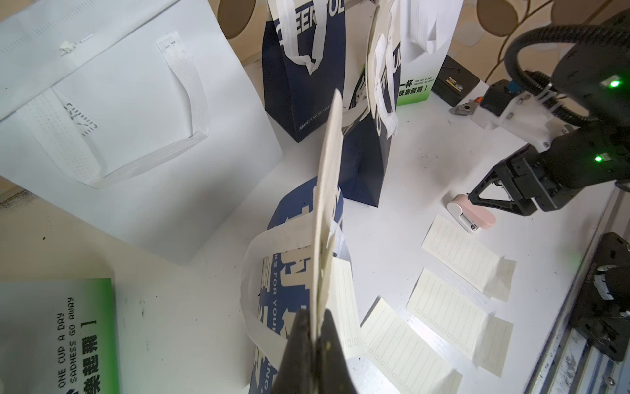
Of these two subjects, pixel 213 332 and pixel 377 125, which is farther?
pixel 213 332

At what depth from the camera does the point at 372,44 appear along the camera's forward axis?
0.569ft

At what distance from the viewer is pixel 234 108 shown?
0.286m

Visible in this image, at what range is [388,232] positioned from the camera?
0.364m

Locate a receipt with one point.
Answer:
(345, 296)

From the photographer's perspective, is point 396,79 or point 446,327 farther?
point 446,327

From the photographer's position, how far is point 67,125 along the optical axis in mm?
184

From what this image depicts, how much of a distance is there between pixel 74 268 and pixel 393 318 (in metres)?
0.454

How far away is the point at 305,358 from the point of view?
69 mm

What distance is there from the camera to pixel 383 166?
276 millimetres

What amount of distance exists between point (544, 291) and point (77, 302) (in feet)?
2.107

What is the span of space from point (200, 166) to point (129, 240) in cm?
10.7

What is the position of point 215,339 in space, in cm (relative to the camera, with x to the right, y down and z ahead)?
(-13.1, 17.7, 28.9)

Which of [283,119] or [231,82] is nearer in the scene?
[231,82]

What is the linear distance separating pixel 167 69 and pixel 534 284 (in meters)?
0.580

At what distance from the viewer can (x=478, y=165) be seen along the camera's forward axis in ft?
1.406

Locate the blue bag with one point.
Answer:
(297,208)

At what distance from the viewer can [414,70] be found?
40.3 cm

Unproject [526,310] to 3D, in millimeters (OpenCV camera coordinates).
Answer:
(326, 163, 337)
